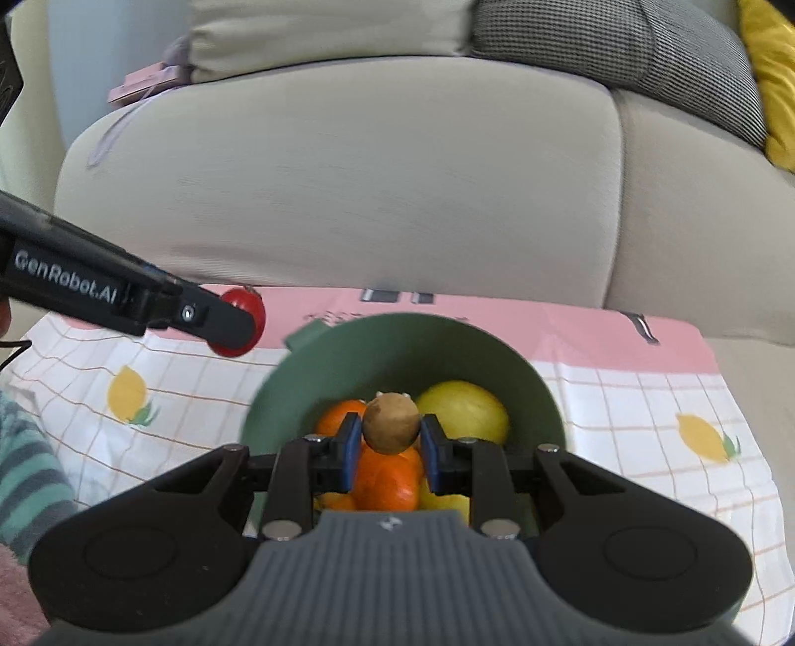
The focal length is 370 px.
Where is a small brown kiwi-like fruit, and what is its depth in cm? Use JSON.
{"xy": [390, 423], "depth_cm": 13.7}
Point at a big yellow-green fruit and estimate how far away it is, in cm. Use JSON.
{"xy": [465, 413], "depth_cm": 23.6}
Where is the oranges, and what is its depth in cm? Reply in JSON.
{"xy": [385, 485], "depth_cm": 19.1}
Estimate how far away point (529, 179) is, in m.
0.37
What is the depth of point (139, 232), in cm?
45.6
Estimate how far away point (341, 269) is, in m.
0.44
